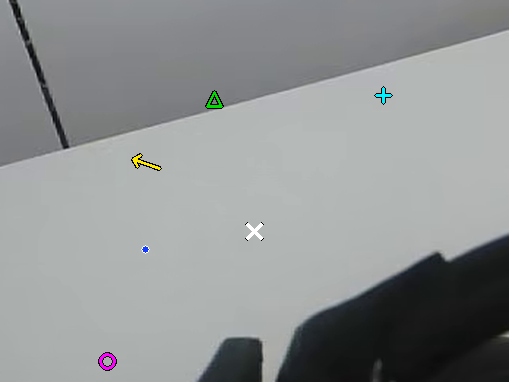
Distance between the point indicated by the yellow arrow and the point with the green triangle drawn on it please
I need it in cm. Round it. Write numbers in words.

twelve centimetres

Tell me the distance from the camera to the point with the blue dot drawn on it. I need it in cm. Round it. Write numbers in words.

thirty-eight centimetres

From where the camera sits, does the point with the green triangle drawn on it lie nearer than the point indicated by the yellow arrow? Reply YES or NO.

NO

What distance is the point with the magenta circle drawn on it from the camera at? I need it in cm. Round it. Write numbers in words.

thirty-four centimetres

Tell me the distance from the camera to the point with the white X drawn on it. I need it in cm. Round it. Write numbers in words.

thirty-eight centimetres

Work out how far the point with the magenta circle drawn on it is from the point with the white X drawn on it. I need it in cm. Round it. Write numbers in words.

nine centimetres

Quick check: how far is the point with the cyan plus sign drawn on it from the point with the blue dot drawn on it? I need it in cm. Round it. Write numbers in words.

fifteen centimetres

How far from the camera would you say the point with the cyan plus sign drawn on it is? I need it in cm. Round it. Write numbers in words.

forty-five centimetres

